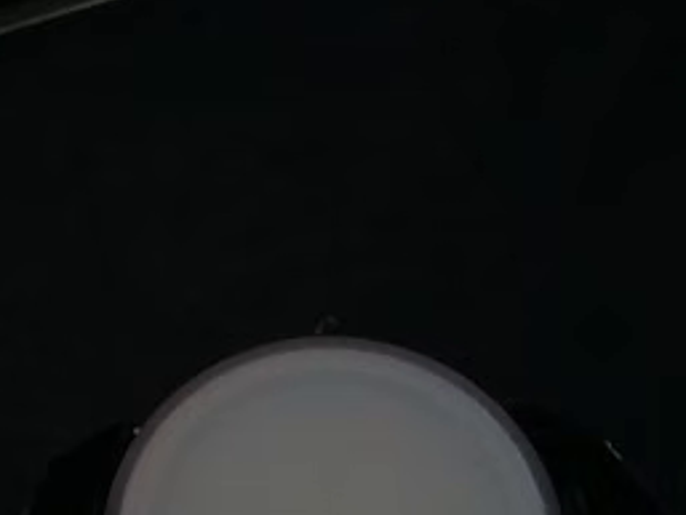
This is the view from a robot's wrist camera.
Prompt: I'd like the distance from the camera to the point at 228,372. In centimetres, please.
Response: 8.7cm.

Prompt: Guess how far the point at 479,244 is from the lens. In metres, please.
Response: 0.700m.

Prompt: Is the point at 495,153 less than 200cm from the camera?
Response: Yes.

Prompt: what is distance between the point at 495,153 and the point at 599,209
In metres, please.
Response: 0.076m.

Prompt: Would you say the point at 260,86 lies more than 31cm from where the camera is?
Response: Yes.

